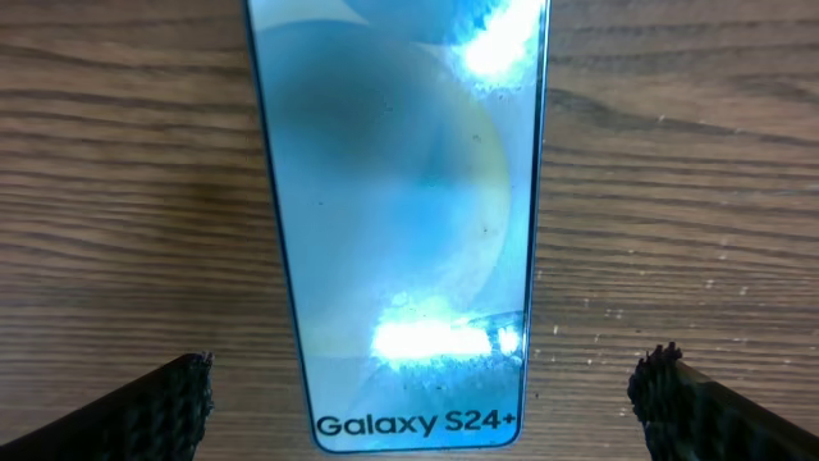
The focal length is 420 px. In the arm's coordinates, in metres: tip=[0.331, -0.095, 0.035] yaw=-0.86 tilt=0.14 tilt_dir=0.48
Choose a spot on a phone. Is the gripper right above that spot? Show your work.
Phone: at (399, 299)
Where the gripper would land: (404, 302)
Gap right in the image ≈ -0.002 m
Gap up in the image ≈ 0.001 m
Image right, in the arm's axes = (cos(yaw), sin(yaw)) = (cos(-0.86), sin(-0.86)) = (0.652, -0.758)
Image up, in the arm's axes = (-sin(yaw), cos(yaw)) = (0.758, 0.652)
Move = gap right × image right + gap up × image up = -0.002 × (0.652, -0.758) + 0.001 × (0.758, 0.652) = (-0.001, 0.002) m
New position = tip + move = (0.331, -0.095) + (-0.001, 0.002) = (0.330, -0.093) m
Length of the move = √((-0.001)² + 0.002²) = 0.002 m
Lined up (within 0.02 m)? 0.002 < 0.02, so yes
